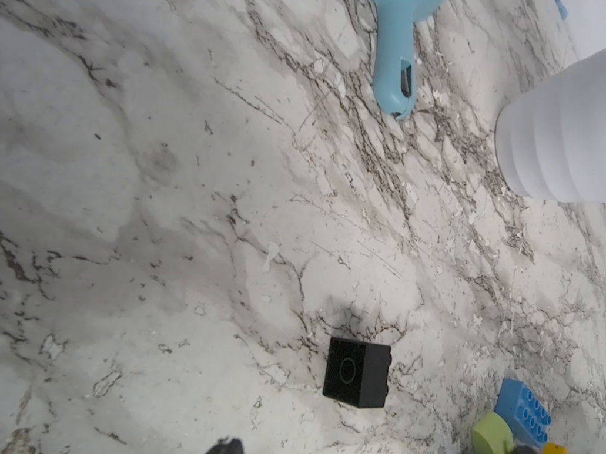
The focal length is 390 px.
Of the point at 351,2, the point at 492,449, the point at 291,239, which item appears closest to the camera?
the point at 291,239

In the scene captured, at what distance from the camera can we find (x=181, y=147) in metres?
0.197

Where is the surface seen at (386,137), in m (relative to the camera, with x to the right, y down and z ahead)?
(0.061, -0.059, 0.276)

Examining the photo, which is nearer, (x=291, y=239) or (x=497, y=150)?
(x=291, y=239)

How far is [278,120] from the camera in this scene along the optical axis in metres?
0.227

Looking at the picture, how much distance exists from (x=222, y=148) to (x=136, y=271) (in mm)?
67

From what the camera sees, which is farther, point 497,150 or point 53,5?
point 497,150

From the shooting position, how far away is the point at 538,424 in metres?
0.327

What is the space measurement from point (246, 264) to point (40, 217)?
0.277ft

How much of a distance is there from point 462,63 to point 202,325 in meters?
0.298

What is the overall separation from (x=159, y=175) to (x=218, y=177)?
0.027m

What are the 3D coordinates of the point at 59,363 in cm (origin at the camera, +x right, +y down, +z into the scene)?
(-9.0, 4.9, 16.6)

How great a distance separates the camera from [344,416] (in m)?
0.236

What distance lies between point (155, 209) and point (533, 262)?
0.376 m

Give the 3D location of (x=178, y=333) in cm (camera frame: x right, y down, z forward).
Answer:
(-5.4, 4.5, 18.9)

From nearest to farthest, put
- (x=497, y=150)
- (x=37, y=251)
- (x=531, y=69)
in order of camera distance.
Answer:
1. (x=37, y=251)
2. (x=497, y=150)
3. (x=531, y=69)

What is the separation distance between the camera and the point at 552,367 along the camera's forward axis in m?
0.401

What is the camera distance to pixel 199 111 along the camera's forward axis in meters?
0.203

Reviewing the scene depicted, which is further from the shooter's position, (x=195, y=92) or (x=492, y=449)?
(x=492, y=449)

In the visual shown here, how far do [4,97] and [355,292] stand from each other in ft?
0.603

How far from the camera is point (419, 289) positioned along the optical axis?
0.929ft

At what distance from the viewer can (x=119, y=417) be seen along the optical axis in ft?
0.573

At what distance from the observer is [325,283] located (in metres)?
0.237
